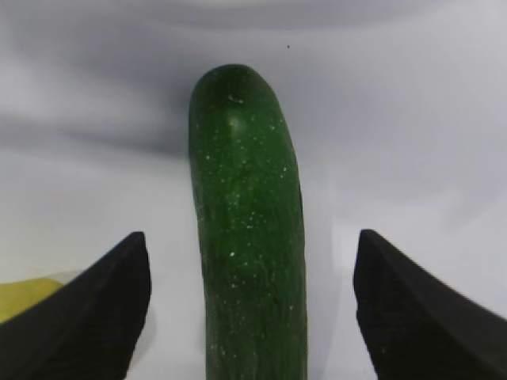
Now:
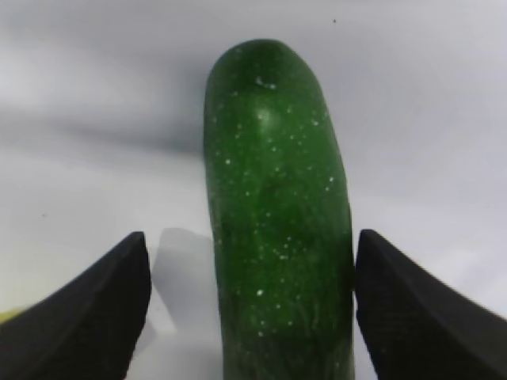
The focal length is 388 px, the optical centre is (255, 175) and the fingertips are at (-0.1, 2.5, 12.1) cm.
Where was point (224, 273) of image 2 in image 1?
[205, 246]
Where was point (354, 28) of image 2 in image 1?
[305, 52]
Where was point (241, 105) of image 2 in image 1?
[217, 115]
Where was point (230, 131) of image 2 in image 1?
[210, 135]
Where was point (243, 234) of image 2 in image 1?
[219, 211]
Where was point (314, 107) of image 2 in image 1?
[272, 115]
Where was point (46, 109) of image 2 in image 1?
[54, 118]
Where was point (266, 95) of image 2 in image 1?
[236, 108]
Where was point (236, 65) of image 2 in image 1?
[213, 85]
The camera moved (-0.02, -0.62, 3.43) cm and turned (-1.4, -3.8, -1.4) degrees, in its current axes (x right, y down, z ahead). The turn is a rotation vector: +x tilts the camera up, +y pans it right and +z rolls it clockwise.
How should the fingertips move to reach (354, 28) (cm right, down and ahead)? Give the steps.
In image 1: (305, 52)
Lens distortion: small
Corrected for the turn = (305, 52) rotated by (1.4, 3.8, 1.4) degrees = (335, 42)
Disparity in x = 335 - 354 = -19 px
Pixels from centre = 335 - 255 = 80 px
Depth = (focal length * move right - pixels from centre * move ahead) / disparity = (388 * (-0.02) - 80 * 3.43) / (-19) = (-7.76 - 274.4) / (-19) = -282.16 / (-19) = 14.9 cm
Right of the camera = (x - centre x) * depth / focal length = (354 - 255) * 14.9 / 388 = 3.8 cm
Down from the camera = (y - centre y) * depth / focal length = (28 - 175) * 14.9 / 388 = -5.6 cm
Offset = (right, down, depth) - fingertips = (3.8, -5.6, 14.9) - (-0.1, 2.5, 12.1) = (3.9, -8.1, 2.8) cm
Would the fingertips close on that exact spot? no
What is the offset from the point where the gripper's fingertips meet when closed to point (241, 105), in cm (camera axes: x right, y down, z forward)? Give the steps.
In image 1: (217, 115)
Lens distortion: small
Corrected for the turn = (217, 115) rotated by (1.4, 3.8, 1.4) degrees = (244, 105)
Disparity in x = 244 - 241 = 3 px, too small to triangulate
Depth ≈ 10.5 cm
Right of the camera = (x - centre x) * depth / focal length = (241 - 255) * 10.5 / 388 = -0.4 cm
Down from the camera = (y - centre y) * depth / focal length = (105 - 175) * 10.5 / 388 = -1.9 cm
Offset = (right, down, depth) - fingertips = (-0.4, -1.9, 10.5) - (-0.1, 2.5, 12.1) = (-0.3, -4.4, -1.6) cm
Would the fingertips close on that exact spot? no
